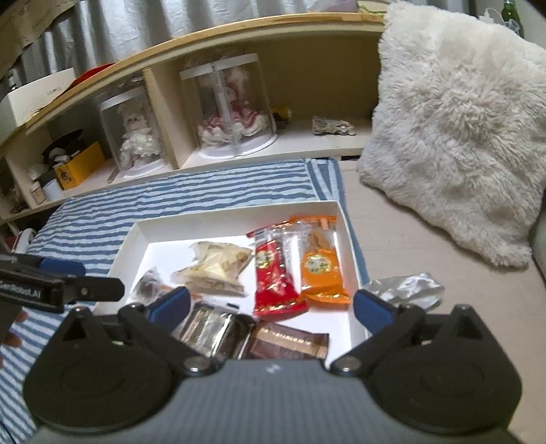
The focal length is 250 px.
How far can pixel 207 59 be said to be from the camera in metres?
0.419

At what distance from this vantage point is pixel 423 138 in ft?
0.973

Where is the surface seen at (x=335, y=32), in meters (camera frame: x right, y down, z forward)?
(0.127, -0.404, 0.385)

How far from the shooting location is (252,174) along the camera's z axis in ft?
1.608

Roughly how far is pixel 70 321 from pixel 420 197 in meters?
0.412

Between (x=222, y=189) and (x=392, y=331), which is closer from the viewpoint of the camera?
(x=392, y=331)

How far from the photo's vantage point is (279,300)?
0.272 metres

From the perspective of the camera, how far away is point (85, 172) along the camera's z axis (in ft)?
2.205

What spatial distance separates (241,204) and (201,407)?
386 mm

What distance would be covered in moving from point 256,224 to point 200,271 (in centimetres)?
11.0

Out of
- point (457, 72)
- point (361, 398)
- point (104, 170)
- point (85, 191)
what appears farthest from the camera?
point (104, 170)

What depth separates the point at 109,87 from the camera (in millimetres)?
452

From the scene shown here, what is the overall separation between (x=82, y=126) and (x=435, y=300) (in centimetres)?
117.9

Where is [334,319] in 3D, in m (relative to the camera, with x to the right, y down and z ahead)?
(0.069, 0.098, 0.266)

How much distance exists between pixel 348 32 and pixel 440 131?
31.2 centimetres

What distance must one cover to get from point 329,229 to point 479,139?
0.806ft

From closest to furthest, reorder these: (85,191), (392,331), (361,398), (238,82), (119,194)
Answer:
1. (361,398)
2. (392,331)
3. (238,82)
4. (119,194)
5. (85,191)

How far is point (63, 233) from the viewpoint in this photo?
17.61 inches

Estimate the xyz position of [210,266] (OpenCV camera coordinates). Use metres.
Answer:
(-0.074, 0.042, 0.295)

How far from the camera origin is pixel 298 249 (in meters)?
0.315

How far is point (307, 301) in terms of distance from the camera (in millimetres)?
286

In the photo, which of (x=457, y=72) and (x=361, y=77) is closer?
(x=457, y=72)

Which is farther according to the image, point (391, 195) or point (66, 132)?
point (66, 132)
